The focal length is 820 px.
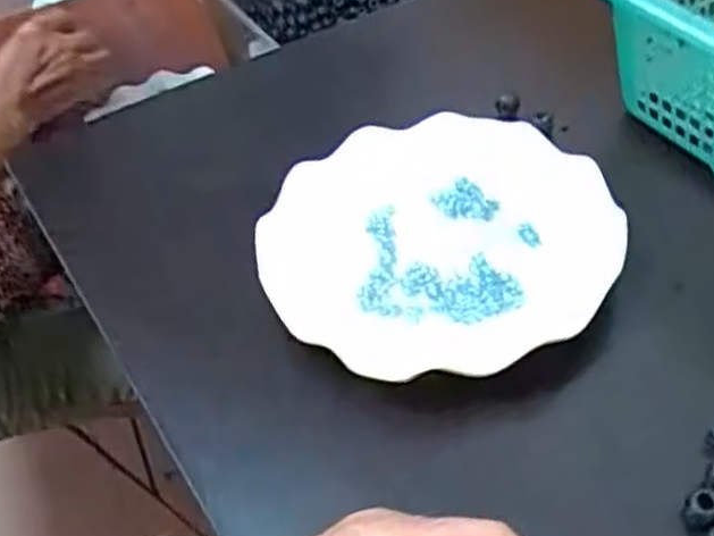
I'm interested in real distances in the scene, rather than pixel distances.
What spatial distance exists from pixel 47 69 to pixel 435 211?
436mm

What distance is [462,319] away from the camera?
0.40 m

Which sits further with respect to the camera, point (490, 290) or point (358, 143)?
point (358, 143)

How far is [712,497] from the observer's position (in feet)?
1.02

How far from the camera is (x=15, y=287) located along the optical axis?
0.87 m

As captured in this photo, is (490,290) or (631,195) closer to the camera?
(490,290)

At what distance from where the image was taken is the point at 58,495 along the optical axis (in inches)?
42.24

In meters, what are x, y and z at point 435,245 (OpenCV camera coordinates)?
(0.044, -0.012, 0.455)

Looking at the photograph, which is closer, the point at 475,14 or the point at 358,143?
the point at 358,143

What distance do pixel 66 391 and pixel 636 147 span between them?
1.968 ft

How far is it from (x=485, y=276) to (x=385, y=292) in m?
0.05

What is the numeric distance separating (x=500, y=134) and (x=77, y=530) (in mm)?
872

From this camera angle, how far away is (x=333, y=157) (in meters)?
0.47

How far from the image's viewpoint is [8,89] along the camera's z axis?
76.0 centimetres

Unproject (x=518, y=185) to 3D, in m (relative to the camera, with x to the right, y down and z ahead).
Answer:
(0.090, -0.045, 0.451)

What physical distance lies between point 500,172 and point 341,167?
0.09 meters

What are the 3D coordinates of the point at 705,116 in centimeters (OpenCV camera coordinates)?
(19.3, -8.4, 44.3)

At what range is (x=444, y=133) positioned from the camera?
18.72 inches

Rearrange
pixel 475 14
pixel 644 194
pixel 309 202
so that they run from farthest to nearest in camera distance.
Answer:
pixel 475 14
pixel 644 194
pixel 309 202

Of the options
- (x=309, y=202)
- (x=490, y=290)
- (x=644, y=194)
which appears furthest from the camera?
(x=644, y=194)

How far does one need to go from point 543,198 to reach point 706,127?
0.10 m

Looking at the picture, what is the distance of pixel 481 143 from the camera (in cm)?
46.8

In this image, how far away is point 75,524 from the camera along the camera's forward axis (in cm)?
108.6
